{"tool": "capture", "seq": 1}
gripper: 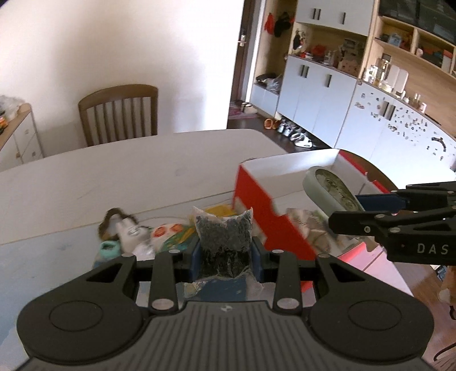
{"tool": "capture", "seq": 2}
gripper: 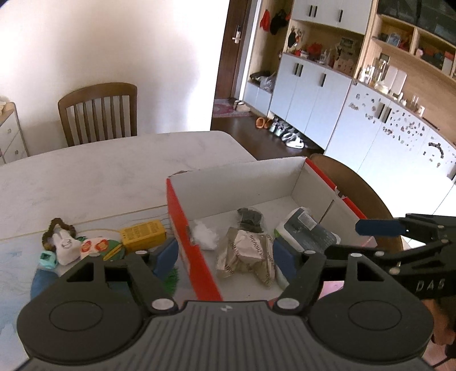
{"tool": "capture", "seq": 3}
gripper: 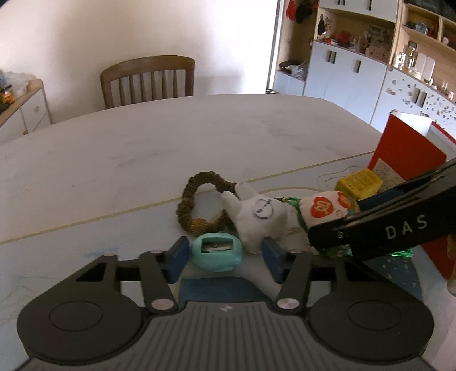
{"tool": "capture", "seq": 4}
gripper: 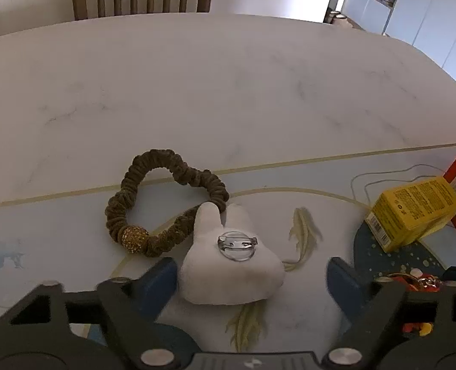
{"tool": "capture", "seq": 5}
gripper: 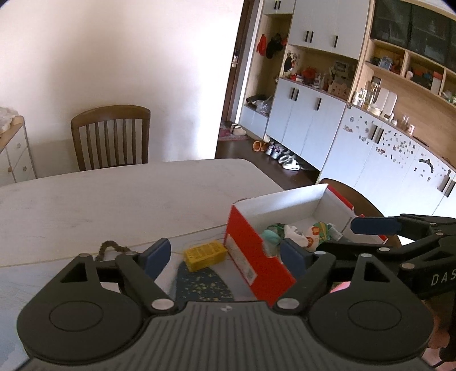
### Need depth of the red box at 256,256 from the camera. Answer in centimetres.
31.5 centimetres

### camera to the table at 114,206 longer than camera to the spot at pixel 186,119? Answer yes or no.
No

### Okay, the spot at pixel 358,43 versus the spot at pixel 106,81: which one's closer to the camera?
The spot at pixel 106,81

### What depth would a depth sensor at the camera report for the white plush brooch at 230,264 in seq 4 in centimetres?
14.7 centimetres

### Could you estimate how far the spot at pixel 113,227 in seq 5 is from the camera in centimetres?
39.5 centimetres

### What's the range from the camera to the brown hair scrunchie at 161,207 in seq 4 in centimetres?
19.5 centimetres

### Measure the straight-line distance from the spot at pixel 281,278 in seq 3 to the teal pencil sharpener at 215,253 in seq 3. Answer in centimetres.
5.9 centimetres

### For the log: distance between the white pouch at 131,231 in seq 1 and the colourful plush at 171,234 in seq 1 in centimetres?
6.9 centimetres

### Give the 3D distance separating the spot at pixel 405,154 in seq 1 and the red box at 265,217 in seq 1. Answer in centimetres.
177.9 centimetres

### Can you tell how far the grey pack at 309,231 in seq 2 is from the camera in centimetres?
33.8 centimetres

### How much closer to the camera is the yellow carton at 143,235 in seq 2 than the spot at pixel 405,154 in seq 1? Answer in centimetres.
98.8 centimetres

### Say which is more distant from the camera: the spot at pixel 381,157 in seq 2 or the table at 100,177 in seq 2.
The spot at pixel 381,157 in seq 2

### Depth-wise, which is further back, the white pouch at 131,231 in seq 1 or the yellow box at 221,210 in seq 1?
The yellow box

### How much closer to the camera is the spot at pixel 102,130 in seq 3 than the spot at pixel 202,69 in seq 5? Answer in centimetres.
83.2 centimetres

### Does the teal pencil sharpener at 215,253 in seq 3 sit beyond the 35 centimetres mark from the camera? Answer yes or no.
No

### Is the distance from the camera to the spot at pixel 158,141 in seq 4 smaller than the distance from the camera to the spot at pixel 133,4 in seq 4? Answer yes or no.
Yes

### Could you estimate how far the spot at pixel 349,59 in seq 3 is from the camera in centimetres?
159.1 centimetres

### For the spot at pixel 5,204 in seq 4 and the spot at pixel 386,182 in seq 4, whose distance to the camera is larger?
The spot at pixel 386,182 in seq 4

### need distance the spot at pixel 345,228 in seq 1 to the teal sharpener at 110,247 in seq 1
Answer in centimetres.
32.1 centimetres

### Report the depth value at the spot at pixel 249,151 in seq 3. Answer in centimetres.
28.5 centimetres

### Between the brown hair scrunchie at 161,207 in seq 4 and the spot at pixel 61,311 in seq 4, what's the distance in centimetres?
12.0 centimetres

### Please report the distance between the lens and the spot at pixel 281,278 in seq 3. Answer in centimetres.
9.8 centimetres

